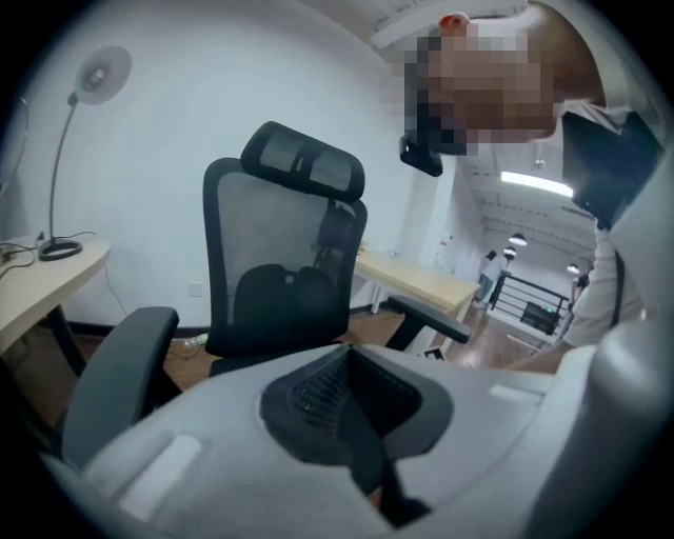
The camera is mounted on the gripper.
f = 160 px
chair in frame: yes
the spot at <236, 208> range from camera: 0.317 m
